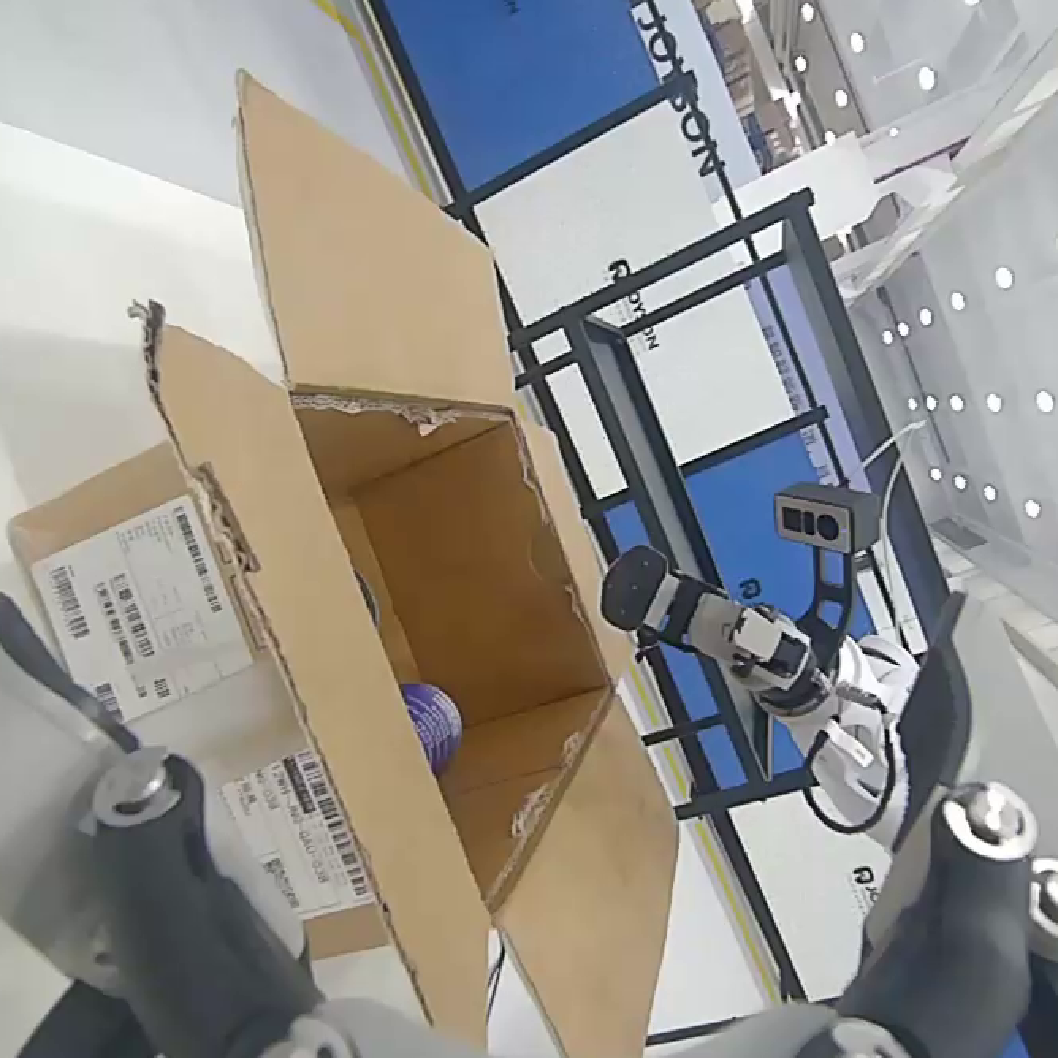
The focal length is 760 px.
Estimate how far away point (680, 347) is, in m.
3.191
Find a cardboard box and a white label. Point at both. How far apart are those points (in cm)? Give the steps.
Cardboard box: at (393, 485), depth: about 61.4 cm
White label: at (140, 607), depth: about 31.7 cm
Difference in the image plane: about 9.2 cm
Depth difference = 61.4 - 31.7 = 29.7 cm
Total distance = sqrt(difference in the image plane^2 + depth difference^2) = sqrt(9.2^2 + 29.7^2) = 31.1 cm
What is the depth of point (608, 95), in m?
3.021
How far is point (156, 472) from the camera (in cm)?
30.8
